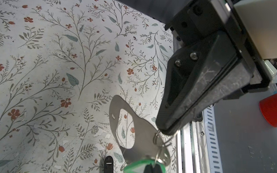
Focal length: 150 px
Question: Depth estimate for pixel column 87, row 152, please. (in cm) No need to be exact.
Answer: 27 cm

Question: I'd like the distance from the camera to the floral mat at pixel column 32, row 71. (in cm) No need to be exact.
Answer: 31 cm

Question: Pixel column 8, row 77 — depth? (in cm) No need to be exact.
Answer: 29 cm

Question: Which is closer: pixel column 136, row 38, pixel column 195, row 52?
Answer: pixel column 195, row 52

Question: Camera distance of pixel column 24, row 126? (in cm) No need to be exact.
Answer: 26 cm

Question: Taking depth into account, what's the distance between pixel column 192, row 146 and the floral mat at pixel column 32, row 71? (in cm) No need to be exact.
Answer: 38 cm

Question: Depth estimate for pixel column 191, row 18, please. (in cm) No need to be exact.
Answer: 12 cm

